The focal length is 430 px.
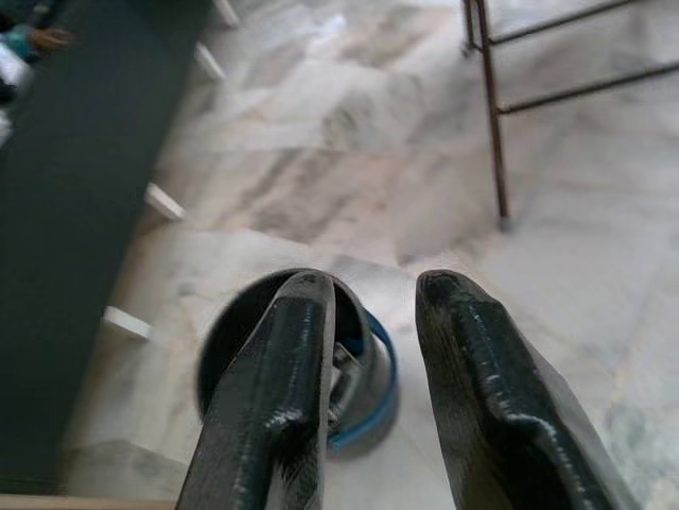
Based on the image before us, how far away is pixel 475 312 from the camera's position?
0.230 feet

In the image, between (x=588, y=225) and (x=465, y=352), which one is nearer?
(x=465, y=352)

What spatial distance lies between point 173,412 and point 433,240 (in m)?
0.73

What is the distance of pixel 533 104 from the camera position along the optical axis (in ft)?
2.85

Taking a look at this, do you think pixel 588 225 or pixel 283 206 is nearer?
pixel 588 225

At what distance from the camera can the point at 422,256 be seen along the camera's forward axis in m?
0.96

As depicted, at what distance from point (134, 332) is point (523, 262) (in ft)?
3.20

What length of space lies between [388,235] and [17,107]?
816 millimetres

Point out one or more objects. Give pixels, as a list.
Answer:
- bin (361, 367)

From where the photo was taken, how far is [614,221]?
2.787ft

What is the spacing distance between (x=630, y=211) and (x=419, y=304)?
36.97 inches

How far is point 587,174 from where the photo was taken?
91.4cm

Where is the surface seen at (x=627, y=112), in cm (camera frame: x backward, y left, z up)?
(-94.8, -64.0, 31.0)

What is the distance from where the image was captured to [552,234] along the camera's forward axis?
88.0 centimetres

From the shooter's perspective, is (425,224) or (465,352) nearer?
(465,352)

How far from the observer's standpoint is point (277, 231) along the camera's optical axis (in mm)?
1191

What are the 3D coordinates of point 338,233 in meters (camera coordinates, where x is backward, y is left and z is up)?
(-1.098, 0.004, 0.047)

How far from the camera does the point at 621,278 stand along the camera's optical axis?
0.80 m
